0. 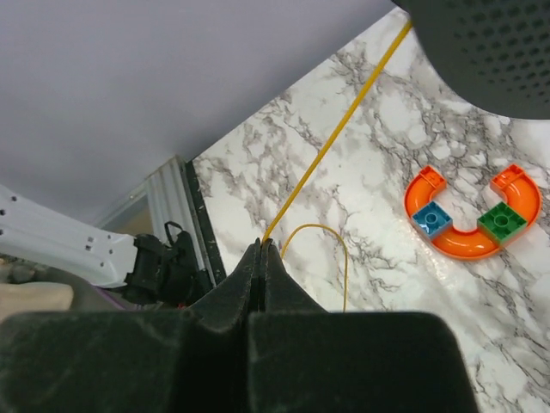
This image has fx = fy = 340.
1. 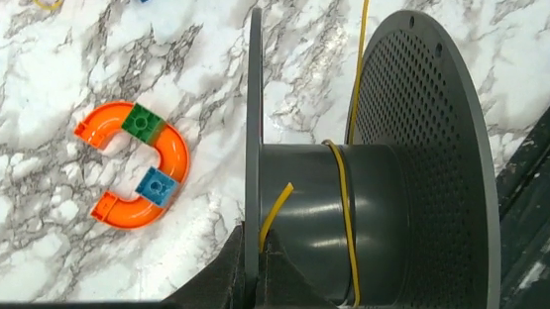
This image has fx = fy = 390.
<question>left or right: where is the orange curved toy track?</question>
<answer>Left.</answer>
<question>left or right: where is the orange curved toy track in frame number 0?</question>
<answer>Right.</answer>
